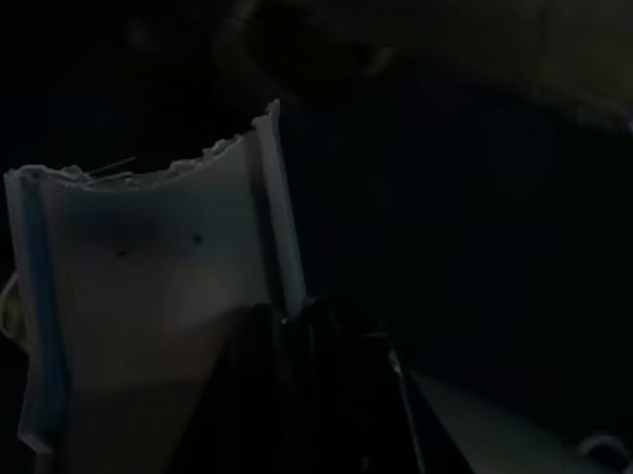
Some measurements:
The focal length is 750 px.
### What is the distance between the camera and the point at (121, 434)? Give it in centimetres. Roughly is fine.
approximately 10 cm

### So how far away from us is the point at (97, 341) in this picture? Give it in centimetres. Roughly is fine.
approximately 11 cm

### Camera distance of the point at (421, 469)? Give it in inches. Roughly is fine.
approximately 3 in

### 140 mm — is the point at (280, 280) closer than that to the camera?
yes

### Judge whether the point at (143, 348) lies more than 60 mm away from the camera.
yes

